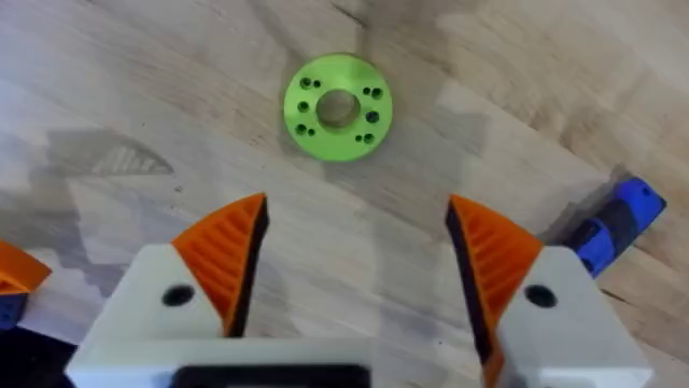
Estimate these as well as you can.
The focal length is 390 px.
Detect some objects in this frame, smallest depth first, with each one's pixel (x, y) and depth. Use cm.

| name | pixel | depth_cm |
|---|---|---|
| green plastic ring | [349, 72] | 31.0 |
| blue plastic object | [634, 205] | 36.0 |
| blue plastic object | [12, 306] | 40.6 |

